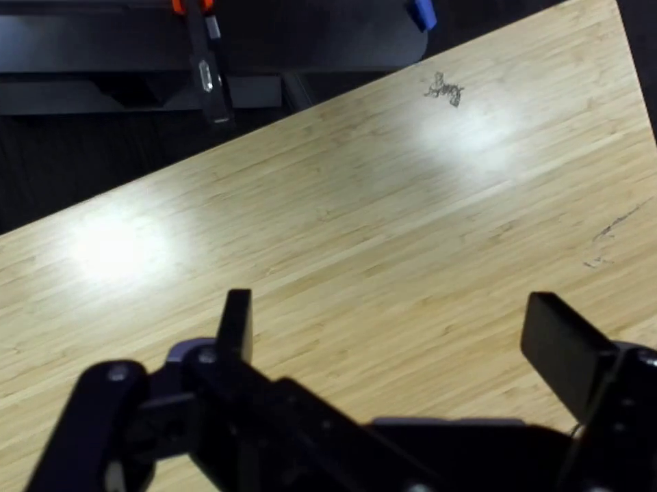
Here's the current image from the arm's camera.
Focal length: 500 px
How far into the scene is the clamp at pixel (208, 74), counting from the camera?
330mm.
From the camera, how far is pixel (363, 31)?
387mm.
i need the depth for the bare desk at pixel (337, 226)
509mm.
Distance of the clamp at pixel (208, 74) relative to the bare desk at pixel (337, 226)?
221mm.
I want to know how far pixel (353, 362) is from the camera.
530mm.
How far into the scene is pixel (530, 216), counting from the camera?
545mm.
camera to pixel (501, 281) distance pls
548mm.
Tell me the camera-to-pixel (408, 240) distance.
524mm.
